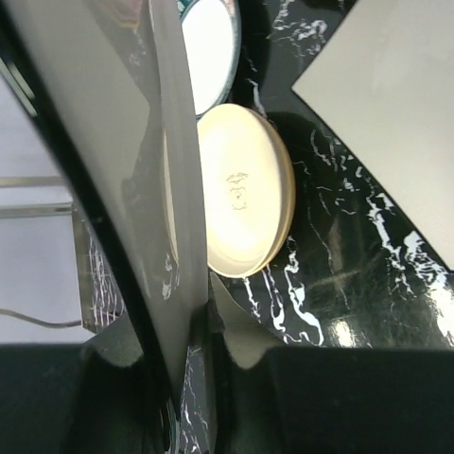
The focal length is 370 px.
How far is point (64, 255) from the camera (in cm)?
111.0
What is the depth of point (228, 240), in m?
0.47
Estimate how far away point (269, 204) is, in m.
0.40
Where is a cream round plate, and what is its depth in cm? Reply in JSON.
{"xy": [247, 167], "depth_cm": 42.5}
